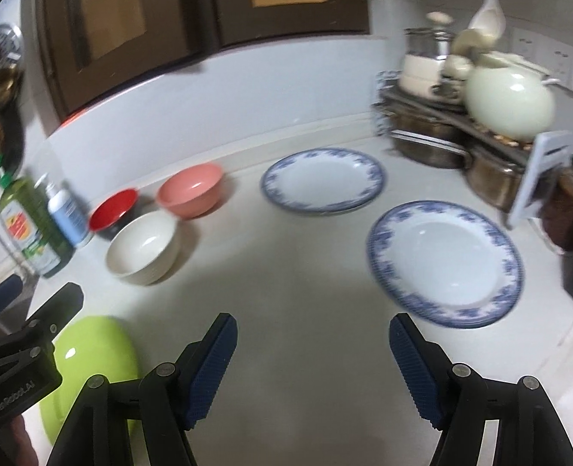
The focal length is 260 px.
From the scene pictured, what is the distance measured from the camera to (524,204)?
0.252m

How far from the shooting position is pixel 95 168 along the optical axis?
1.417ft

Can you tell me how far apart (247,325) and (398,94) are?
48.1cm

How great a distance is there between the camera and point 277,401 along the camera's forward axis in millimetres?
206

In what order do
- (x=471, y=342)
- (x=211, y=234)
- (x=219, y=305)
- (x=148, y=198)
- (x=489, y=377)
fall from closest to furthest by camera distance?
(x=489, y=377)
(x=471, y=342)
(x=219, y=305)
(x=211, y=234)
(x=148, y=198)

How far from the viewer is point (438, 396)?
56 millimetres

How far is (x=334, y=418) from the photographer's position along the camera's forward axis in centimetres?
18.5

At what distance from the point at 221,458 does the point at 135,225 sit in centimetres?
34.5

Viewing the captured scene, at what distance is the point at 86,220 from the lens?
0.457 meters

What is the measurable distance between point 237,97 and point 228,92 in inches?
0.81

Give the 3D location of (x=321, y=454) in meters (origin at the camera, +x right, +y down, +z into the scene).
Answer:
(0.024, 0.184, 0.162)

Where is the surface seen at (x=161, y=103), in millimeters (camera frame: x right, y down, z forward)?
(-238, -240, 412)

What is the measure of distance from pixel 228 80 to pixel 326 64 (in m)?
0.196

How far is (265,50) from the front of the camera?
40.8 cm

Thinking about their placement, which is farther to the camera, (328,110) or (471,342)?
(328,110)

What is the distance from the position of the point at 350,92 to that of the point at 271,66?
18.7 centimetres

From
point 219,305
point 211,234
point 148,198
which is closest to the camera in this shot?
point 219,305

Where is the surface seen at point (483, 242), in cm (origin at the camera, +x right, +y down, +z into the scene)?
(27.0, 1.0, 29.1)

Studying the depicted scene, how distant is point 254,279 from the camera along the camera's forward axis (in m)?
0.318

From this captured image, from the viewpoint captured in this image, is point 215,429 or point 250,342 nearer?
point 215,429

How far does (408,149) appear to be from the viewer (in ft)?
1.514

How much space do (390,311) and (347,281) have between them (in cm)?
6.1

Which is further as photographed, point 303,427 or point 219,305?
point 219,305
